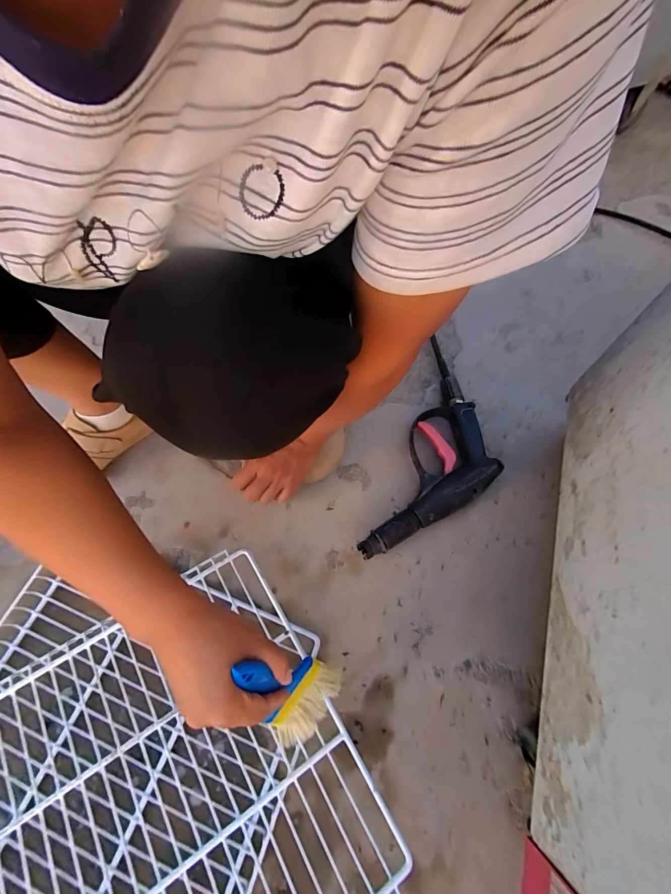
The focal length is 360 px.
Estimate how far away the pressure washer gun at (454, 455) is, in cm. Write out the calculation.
Opposite edges: (438, 343), (363, 557)
True span ≈ 34.5 cm
Span in the image = √((438 − 363)² + (557 − 343)²) = 227 px
Depth = focal length × true span ÷ span in the image = 360 × 34.5 ÷ 227 = 54.7 cm
